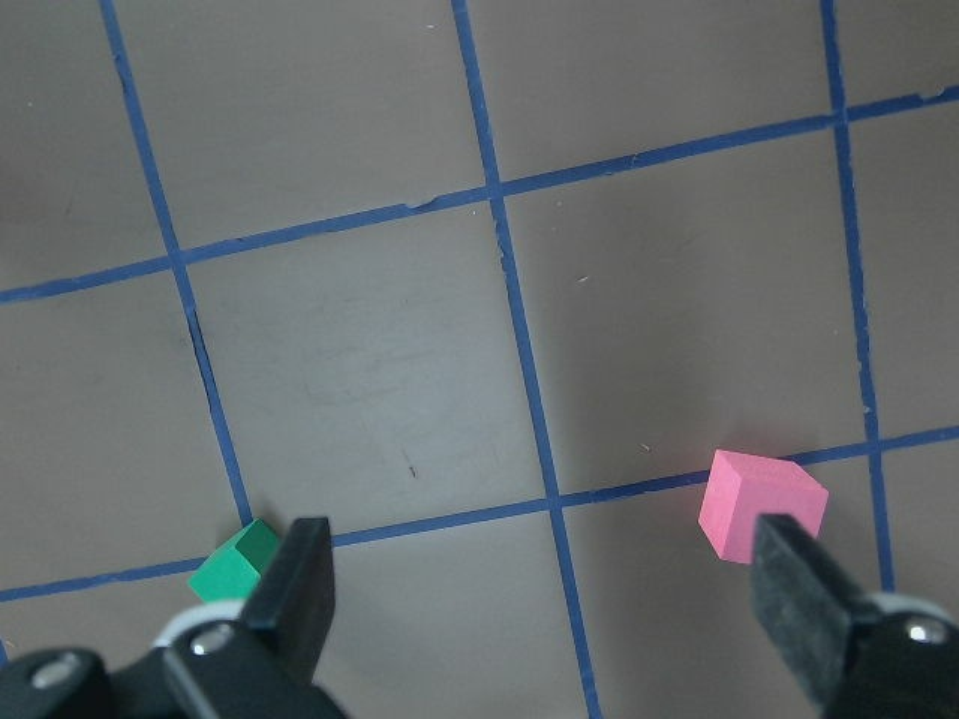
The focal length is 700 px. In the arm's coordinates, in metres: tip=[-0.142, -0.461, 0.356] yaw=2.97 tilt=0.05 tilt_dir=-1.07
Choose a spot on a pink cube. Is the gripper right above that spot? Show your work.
Pink cube: at (746, 487)
Going straight down, the gripper lands at: (533, 327)
Error right in the image ~ 0.139 m
Error up in the image ~ -0.099 m
Image right, in the arm's axes = (cos(yaw), sin(yaw)) = (cos(2.97), sin(2.97)) = (-0.985, 0.171)
Image up, in the arm's axes = (-sin(yaw), cos(yaw)) = (-0.171, -0.985)
Move = error right * image right + error up * image up = 0.139 * (-0.985, 0.171) + (-0.099) * (-0.171, -0.985) = (-0.120, 0.121) m
New position = tip + move = (-0.142, -0.461) + (-0.120, 0.121) = (-0.262, -0.340) m
Distance to move = sqrt((-0.120)**2 + 0.121**2) = 0.170 m
Lined up (within 0.02 m)? 0.170 >= 0.02, so no
